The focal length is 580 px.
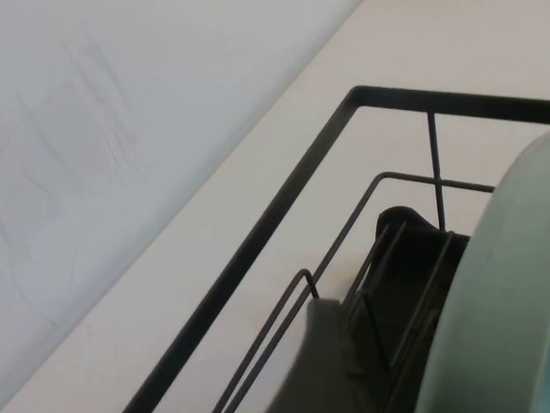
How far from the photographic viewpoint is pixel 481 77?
18.78 inches

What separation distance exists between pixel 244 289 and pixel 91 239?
0.118 m

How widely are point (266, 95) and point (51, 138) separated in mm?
226

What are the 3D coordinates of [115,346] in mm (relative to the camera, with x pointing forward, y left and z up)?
(400, 110, -97)

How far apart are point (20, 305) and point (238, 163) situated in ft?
0.697

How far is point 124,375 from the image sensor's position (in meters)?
0.378

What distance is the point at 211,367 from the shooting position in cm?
36.3

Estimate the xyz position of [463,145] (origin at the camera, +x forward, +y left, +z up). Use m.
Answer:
(0.424, -0.135, 0.044)

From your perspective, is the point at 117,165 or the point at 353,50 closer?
the point at 117,165

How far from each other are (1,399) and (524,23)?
503mm

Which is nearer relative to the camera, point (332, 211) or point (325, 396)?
point (325, 396)

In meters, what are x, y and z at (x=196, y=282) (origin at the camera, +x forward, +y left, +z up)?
(0.425, 0.058, -0.056)

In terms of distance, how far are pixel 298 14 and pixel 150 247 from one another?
25.7 cm

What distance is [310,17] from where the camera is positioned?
569 millimetres

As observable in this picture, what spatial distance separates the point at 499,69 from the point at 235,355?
307mm

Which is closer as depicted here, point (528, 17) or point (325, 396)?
point (325, 396)

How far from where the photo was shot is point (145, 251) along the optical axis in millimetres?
467

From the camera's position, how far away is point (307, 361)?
0.089 meters

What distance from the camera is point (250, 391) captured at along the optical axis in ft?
1.133

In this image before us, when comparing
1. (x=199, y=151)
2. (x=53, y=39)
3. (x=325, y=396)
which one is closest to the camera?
(x=325, y=396)

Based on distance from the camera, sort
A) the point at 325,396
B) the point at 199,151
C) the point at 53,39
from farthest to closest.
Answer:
1. the point at 199,151
2. the point at 53,39
3. the point at 325,396

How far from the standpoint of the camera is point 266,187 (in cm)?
47.5

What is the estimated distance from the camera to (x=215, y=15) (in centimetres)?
46.0
